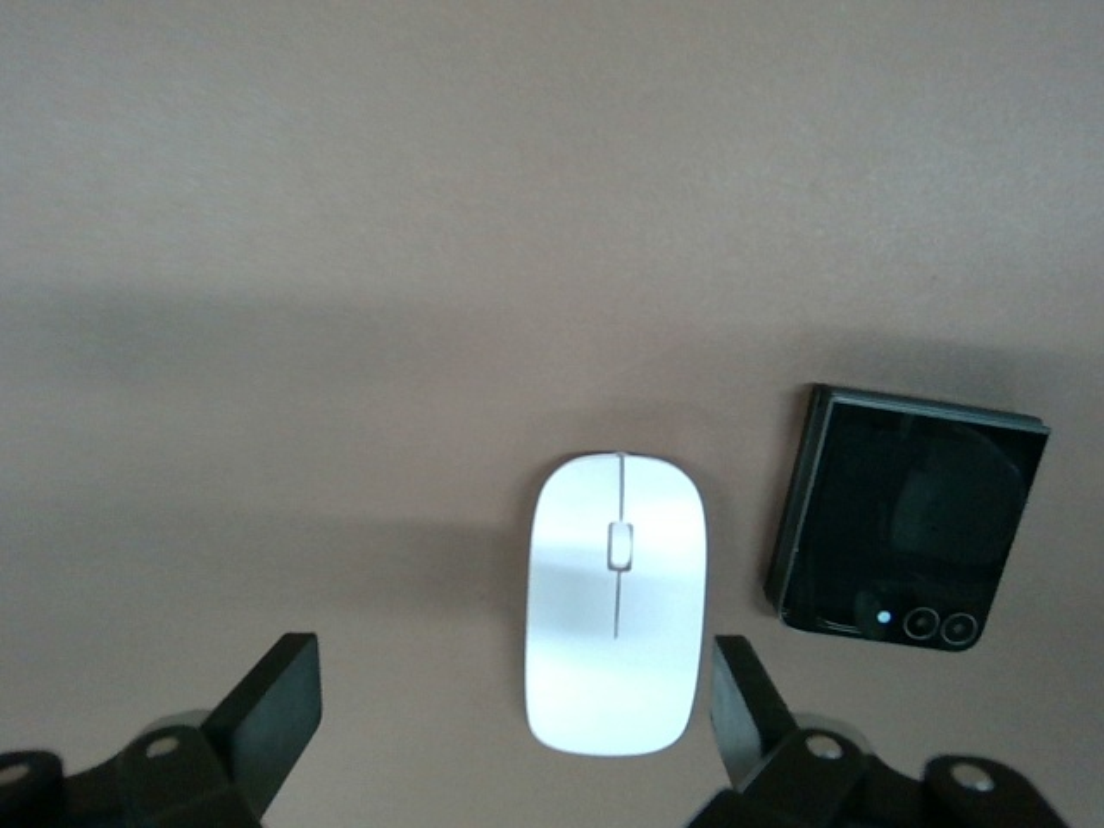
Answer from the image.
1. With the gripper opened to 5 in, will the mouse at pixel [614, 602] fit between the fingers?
Yes.
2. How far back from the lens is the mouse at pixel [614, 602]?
20.8 cm.
